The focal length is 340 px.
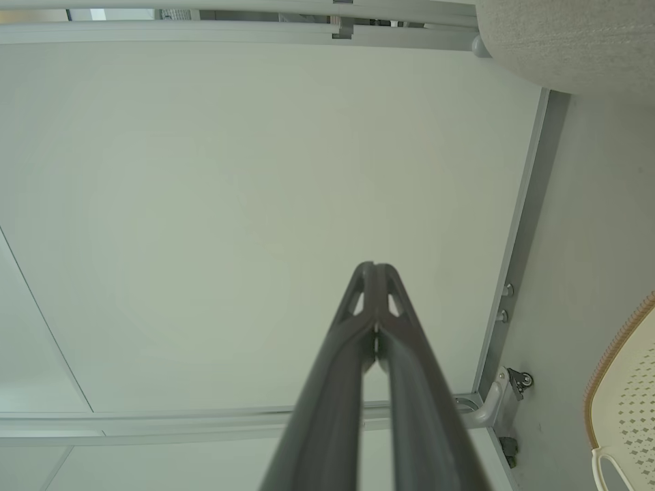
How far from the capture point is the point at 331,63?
62.5 cm

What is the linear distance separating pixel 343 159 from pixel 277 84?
0.191 m

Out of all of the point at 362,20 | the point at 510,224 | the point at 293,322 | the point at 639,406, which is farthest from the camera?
the point at 293,322

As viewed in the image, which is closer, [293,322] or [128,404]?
[293,322]

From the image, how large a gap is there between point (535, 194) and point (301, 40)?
0.616 metres

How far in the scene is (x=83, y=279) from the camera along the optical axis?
2.797 ft

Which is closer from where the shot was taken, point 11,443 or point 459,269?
point 459,269

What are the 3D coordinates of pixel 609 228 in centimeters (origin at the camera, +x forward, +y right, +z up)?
(54.7, 51.1, 3.0)

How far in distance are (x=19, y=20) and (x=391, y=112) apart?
2.283 ft

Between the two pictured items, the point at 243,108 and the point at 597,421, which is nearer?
the point at 597,421

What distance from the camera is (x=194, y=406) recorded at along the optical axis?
105.8cm

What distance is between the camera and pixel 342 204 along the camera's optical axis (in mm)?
750

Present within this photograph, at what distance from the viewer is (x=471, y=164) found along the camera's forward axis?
0.693m

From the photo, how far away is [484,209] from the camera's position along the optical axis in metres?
0.738

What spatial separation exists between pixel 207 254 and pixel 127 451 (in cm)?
57.6

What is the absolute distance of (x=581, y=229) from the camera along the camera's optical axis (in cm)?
62.0

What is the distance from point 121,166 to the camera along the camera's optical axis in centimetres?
73.1

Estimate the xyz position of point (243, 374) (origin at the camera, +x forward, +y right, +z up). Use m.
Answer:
(0.993, -0.239, -0.375)

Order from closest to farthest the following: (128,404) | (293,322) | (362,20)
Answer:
1. (362,20)
2. (293,322)
3. (128,404)

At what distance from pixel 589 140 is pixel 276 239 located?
0.687 meters

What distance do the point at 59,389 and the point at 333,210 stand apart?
37.93 inches

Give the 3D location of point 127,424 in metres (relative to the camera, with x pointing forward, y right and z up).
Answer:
(1.003, -0.571, -0.516)

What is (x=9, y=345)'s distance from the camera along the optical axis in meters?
0.939
